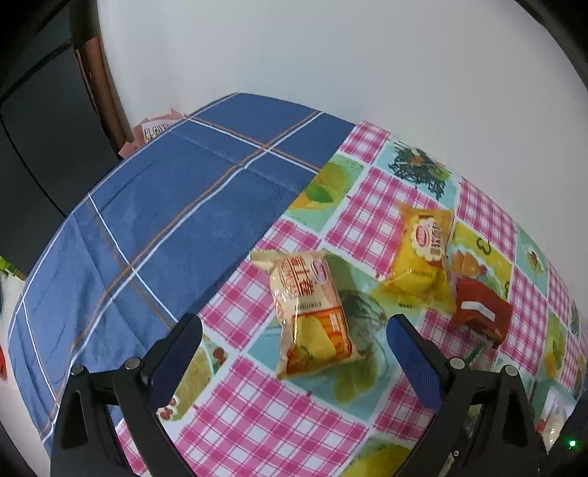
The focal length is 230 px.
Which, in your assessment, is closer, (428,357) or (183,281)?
(428,357)

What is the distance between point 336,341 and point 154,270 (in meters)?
0.178

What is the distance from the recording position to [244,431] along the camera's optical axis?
131 mm

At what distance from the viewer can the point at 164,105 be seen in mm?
532

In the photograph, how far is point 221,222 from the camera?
0.221m

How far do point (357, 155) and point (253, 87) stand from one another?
0.293 m

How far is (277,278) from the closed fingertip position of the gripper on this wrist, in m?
0.033

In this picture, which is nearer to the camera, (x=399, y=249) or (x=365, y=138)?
(x=399, y=249)

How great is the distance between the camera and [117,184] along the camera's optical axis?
24.7cm

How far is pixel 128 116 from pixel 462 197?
1284mm

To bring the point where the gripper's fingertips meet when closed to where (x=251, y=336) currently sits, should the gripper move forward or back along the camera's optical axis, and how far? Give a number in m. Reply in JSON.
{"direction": "forward", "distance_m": 0.039}

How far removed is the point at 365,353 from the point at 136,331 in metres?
0.202

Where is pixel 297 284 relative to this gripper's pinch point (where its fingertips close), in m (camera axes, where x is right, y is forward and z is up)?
(0.003, 0.021, 0.013)

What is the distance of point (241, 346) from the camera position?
165mm

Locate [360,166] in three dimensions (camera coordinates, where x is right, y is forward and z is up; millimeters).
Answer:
(83, 254, 105)

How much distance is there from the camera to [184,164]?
0.870ft

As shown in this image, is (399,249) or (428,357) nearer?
(428,357)

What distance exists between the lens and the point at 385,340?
0.172 metres

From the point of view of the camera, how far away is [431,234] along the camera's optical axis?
0.526ft

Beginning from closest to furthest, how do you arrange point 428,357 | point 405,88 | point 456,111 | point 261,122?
point 428,357 → point 456,111 → point 405,88 → point 261,122

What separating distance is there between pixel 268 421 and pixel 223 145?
33.0cm

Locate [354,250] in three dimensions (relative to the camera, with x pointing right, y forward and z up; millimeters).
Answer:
(58, 209, 2)

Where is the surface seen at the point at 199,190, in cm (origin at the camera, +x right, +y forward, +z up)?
(-11.0, 24.1, 7.2)

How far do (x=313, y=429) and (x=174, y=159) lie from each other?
0.356 meters

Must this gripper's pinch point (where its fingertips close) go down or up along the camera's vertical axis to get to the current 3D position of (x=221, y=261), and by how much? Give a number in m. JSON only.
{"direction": "up", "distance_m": 0.026}

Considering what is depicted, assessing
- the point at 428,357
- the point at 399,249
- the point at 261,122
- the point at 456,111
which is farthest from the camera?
the point at 261,122

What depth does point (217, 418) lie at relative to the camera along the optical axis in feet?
0.440
